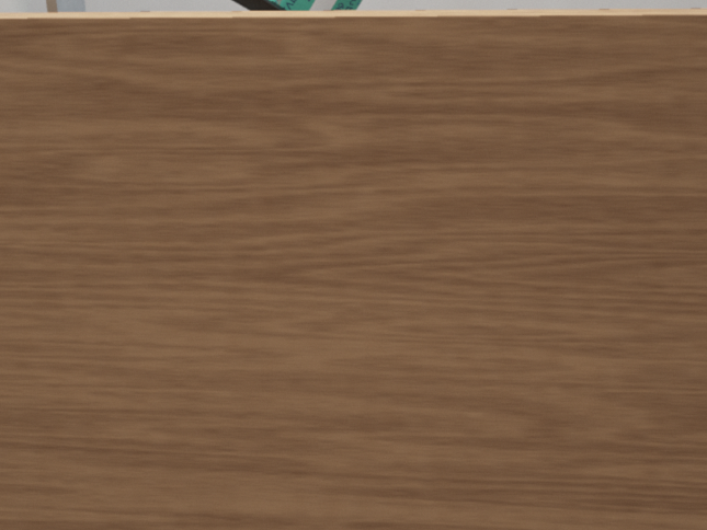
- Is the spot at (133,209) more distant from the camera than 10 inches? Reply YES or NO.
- YES
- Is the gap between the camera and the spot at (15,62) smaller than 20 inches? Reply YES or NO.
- YES
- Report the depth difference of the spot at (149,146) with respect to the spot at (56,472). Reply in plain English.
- Around -2.5 inches, I think.
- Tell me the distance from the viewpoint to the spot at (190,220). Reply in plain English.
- The depth is 14.9 inches.
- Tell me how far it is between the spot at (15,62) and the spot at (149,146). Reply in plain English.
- About 2.4 inches apart.
